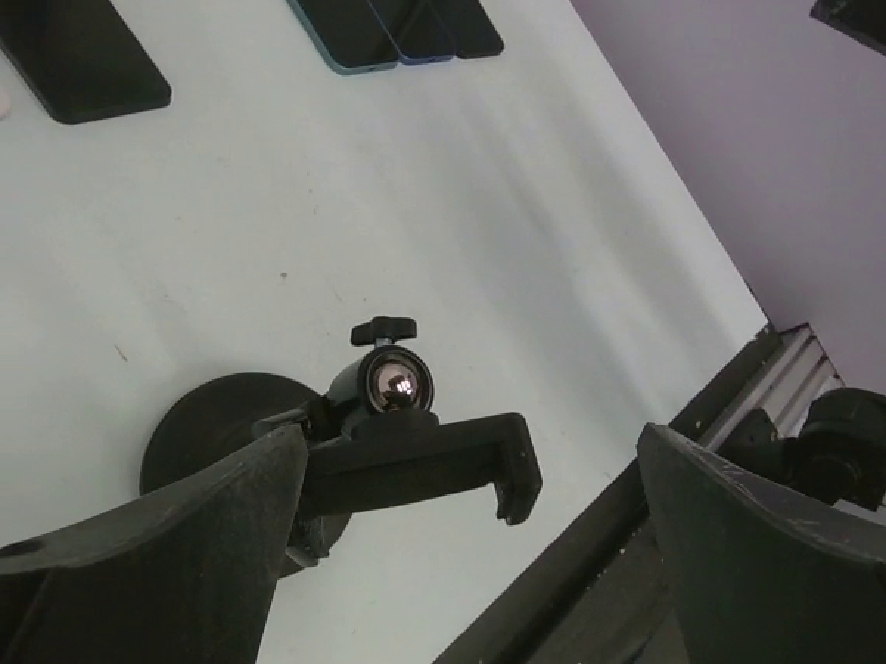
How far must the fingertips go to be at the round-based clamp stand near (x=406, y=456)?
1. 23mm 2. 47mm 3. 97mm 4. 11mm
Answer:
1
